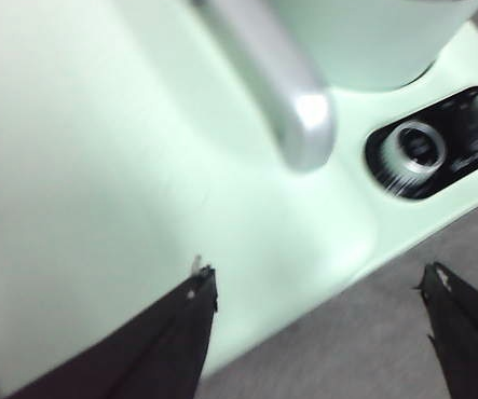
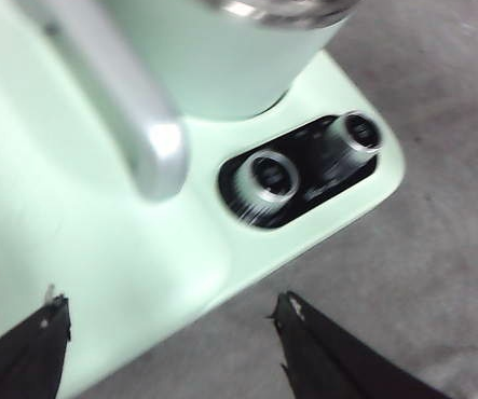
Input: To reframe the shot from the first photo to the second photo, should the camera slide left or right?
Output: Right
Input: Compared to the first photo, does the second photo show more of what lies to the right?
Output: Yes
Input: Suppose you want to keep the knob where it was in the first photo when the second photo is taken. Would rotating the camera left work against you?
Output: No
